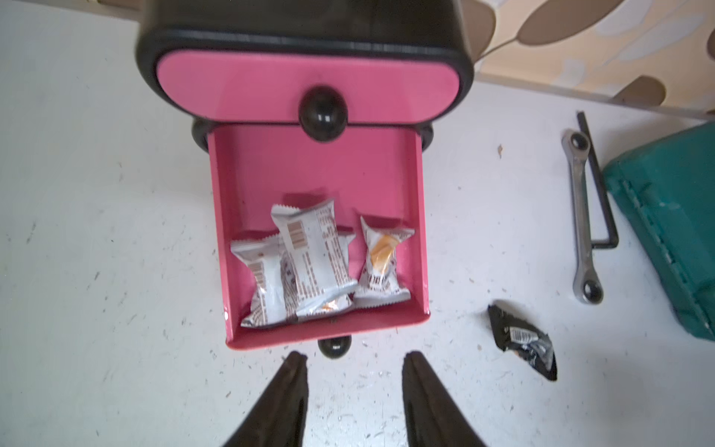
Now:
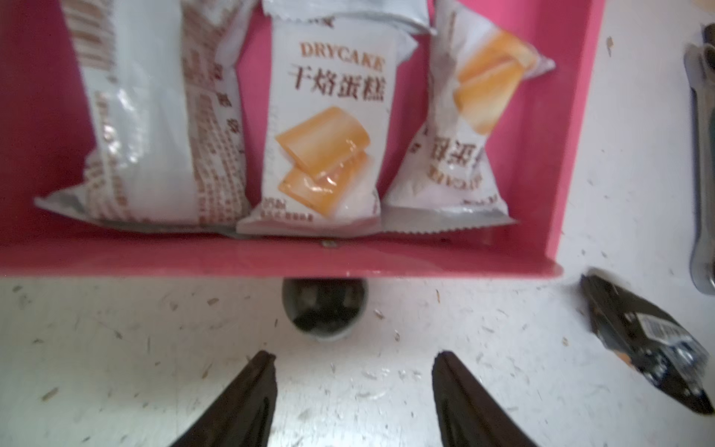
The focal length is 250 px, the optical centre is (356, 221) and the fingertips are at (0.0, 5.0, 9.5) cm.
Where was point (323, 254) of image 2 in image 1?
[331, 325]
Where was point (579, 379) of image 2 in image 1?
[490, 369]
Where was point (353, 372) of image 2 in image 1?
[355, 375]
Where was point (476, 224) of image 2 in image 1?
[396, 300]
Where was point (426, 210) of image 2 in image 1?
[371, 298]
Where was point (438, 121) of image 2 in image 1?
[367, 267]
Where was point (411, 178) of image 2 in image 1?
[362, 287]
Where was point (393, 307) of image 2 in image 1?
[372, 339]
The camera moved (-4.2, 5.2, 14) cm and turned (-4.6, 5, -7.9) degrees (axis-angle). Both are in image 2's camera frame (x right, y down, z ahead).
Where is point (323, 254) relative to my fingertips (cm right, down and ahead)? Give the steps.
Same point in image 1: (331, 325)
Lens distortion: small, but non-square pixels can throw off triangulation
Depth ≈ 7.8 cm
Right of the camera = (x − centre x) × depth ÷ focal length = (323 − 356) × 7.8 ÷ 250 = -1.0 cm
Down from the camera = (y − centre y) × depth ÷ focal length = (254 − 221) × 7.8 ÷ 250 = 1.0 cm
Offset = (right, down, depth) − fingertips = (-1.0, 1.0, 7.8) − (0.0, 5.0, 9.5) = (-1.0, -4.0, -1.7) cm
Would closing now pinch that exact spot? no
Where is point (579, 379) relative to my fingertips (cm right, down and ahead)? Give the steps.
Same point in image 1: (490, 369)
Lens distortion: small
Corrected for the turn = (490, 369) rotated by (4.6, -5, 7.9) degrees = (440, 352)
Parallax in x = 440 − 579 = -139 px
Pixels from centre = 440 − 356 = 84 px
Depth = (focal length × move right − pixels from centre × move ahead) ÷ parallax = (250 × (-4.2) − 84 × 14) ÷ (-139) = (-1050 − 1176) ÷ (-139) = -2226 ÷ (-139) = 16.0 cm
Right of the camera ≈ 14.4 cm
Down from the camera ≈ 9.5 cm
Offset = (right, down, depth) − fingertips = (14.4, 9.5, 16.0) − (0.0, 5.0, 9.5) = (14.4, 4.5, 6.5) cm
Would closing now pinch that exact spot? no
